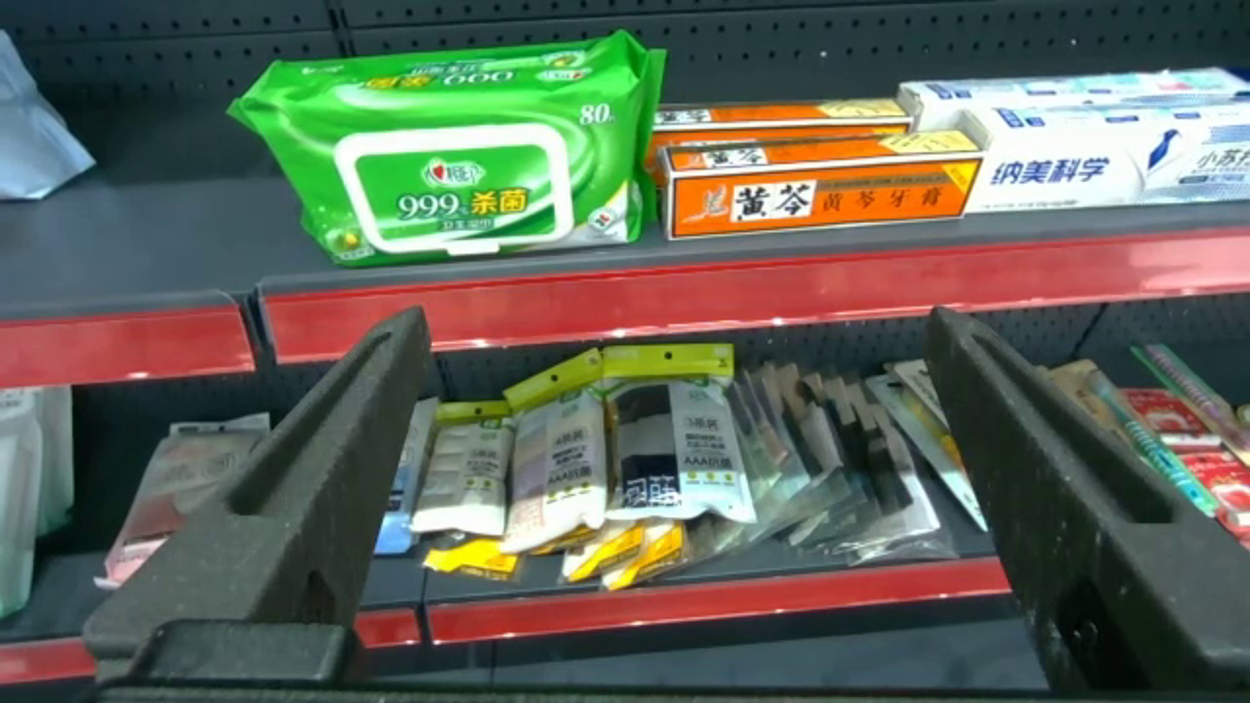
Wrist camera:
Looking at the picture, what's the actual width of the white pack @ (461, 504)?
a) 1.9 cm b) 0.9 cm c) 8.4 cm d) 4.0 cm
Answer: c
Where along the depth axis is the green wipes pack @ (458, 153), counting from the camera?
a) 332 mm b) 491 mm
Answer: a
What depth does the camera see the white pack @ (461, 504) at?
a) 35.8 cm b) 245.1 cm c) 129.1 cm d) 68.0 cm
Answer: d
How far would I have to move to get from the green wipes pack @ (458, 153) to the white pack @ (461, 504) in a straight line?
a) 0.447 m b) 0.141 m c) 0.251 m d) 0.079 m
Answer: a
